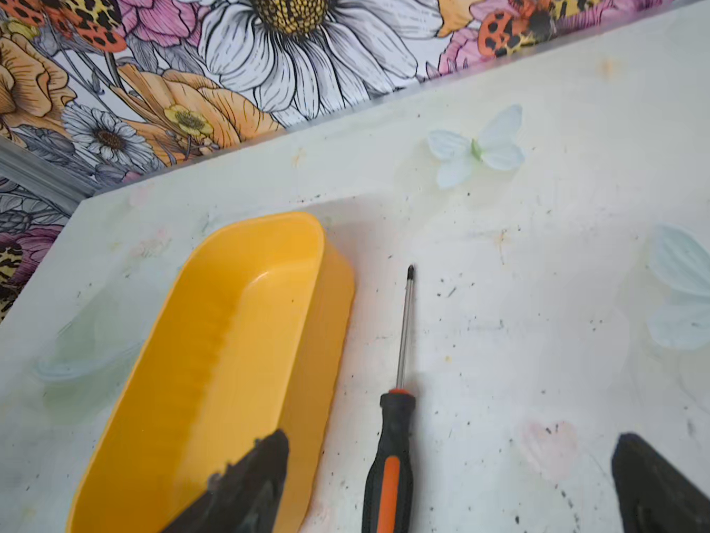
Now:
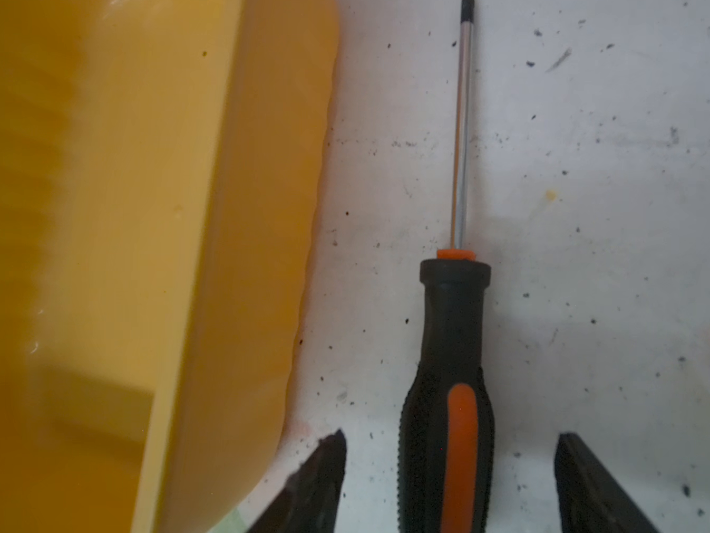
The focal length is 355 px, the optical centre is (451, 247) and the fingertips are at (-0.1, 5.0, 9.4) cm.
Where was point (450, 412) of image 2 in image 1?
[385, 471]
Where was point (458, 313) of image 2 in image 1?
[397, 420]
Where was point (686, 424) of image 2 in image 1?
[514, 478]
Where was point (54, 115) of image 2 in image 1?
[216, 337]
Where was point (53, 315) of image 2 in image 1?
[195, 448]
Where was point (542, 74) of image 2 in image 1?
[444, 299]
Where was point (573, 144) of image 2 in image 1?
[457, 332]
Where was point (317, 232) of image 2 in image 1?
[336, 388]
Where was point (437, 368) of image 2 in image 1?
[381, 450]
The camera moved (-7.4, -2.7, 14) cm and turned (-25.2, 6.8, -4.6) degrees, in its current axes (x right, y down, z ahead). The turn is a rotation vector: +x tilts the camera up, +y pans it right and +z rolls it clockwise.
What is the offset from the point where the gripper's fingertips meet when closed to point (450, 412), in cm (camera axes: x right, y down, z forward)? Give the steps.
Match in image 1: (385, 471)
Lens distortion: small, but non-square pixels can throw off triangulation
Depth: about 10.0 cm
Right of the camera: about 0.0 cm
Down from the camera: about 4.3 cm
From the fingertips = (right, down, depth) - fingertips = (0.0, 4.3, 10.0) - (-0.1, 5.0, 9.4) = (0.1, -0.7, 0.6) cm
If I closed now, would that point be between the fingertips? maybe
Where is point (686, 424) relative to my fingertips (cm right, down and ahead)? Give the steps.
Match in image 1: (514, 478)
Lens distortion: small
Without the rotation = (514, 478) rotated by (25.2, -6.8, 4.6) degrees = (454, 297)
Disparity in x = 454 - 686 = -232 px
Pixels from centre = 454 - 451 = 3 px
Depth = (focal length * move right - pixels from centre * move ahead) / disparity = (355 * (-7.4) - 3 * 14) / (-232) = (-2627 - 42) / (-232) = -2669 / (-232) = 11.5 cm
Right of the camera: about 7.6 cm
Down from the camera: about 5.3 cm
From the fingertips = (right, down, depth) - fingertips = (7.6, 5.3, 11.5) - (-0.1, 5.0, 9.4) = (7.7, 0.3, 2.1) cm
If I closed now, would that point be between the fingertips? no
